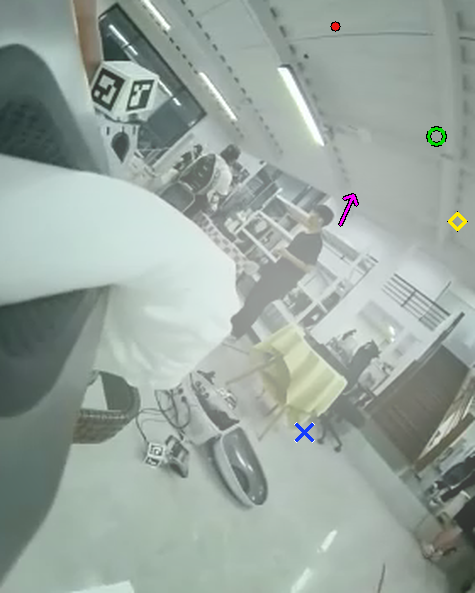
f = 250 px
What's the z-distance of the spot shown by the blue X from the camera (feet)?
Approx. 8.2 ft
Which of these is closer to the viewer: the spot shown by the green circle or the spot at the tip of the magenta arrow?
The spot shown by the green circle
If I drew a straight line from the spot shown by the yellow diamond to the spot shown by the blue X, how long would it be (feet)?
Approx. 9.7 ft
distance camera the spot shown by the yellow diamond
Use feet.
Approx. 8.1 ft
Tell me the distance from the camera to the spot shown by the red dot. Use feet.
Approx. 4.6 ft
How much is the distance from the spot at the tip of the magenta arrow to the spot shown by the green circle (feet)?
Approx. 7.5 ft
